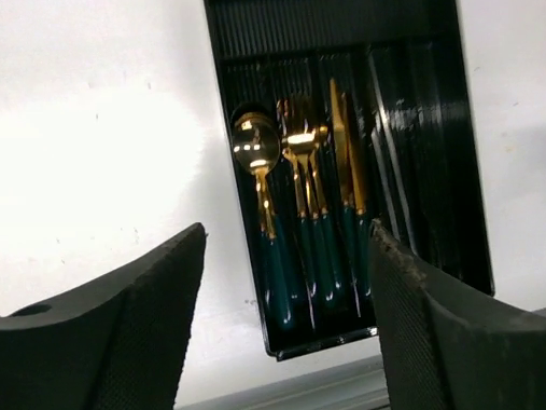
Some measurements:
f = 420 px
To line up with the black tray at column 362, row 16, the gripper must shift right.
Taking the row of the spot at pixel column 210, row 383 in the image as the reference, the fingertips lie above it.
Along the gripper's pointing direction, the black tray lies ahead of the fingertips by 29 cm.
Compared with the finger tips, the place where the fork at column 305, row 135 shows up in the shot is higher.
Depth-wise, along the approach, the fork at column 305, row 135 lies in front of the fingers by 18 cm.
